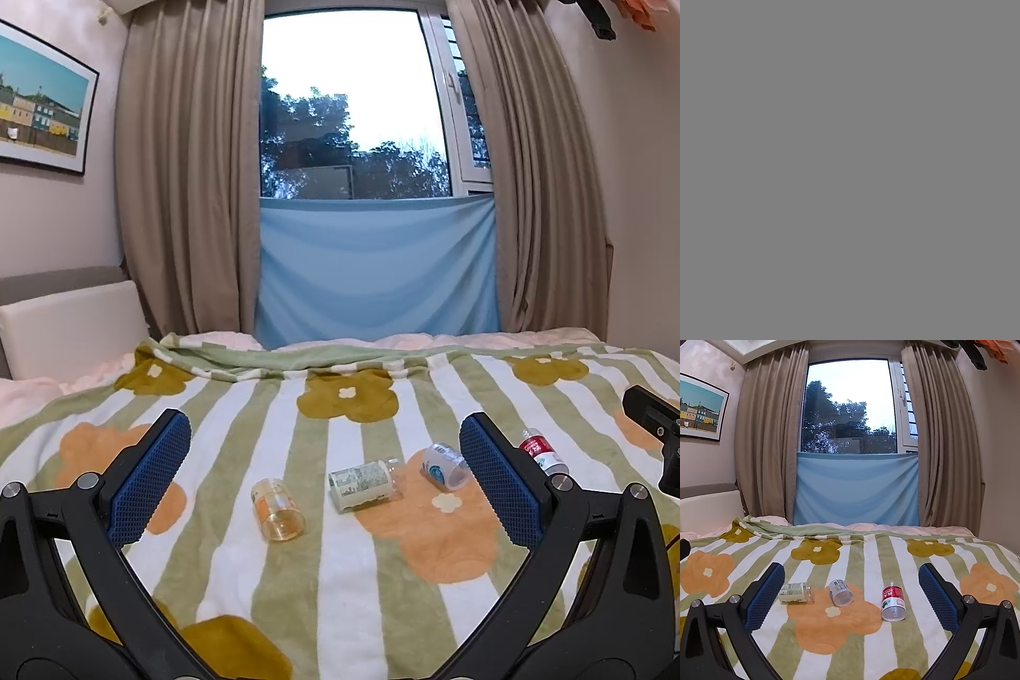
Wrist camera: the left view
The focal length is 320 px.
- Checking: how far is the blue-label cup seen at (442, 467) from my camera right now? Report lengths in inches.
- 17.9 in.
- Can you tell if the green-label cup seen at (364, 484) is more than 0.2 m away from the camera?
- Yes.
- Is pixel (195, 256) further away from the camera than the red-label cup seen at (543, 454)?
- Yes.
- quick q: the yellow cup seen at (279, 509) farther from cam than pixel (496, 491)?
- Yes.
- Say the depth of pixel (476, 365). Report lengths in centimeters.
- 82.3 cm.
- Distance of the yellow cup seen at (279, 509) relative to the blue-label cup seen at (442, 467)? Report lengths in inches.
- 9.9 in.
